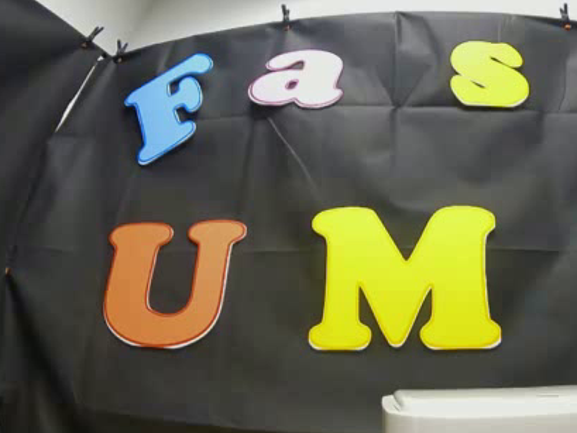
Would the spot at pixel (28, 287) be more than 130 cm from the camera in this shot? Write 1 for yes and 0 for no.
0
Please tell me whether the spot at pixel (148, 20) or the spot at pixel (182, 171) is farther from the camera. Use a full sentence.
When the spot at pixel (148, 20) and the spot at pixel (182, 171) are compared by camera distance, the farther is the spot at pixel (148, 20).
What's the distance to the spot at pixel (264, 373) from the camera position? Use a full sentence.
The spot at pixel (264, 373) has a depth from the camera of 68.8 cm.
How far back from the lens is the spot at pixel (212, 168)? Use a full sentence.
Measured from the camera, the spot at pixel (212, 168) is 93.3 cm away.
Is the spot at pixel (233, 212) nearer the camera than the spot at pixel (452, 432) is? Write 1 for yes and 0 for no.
0
I want to know how far the spot at pixel (182, 171) is from the spot at pixel (233, 212). Use a full sentence.
As the crow flies, the spot at pixel (182, 171) to the spot at pixel (233, 212) is 17.8 cm.
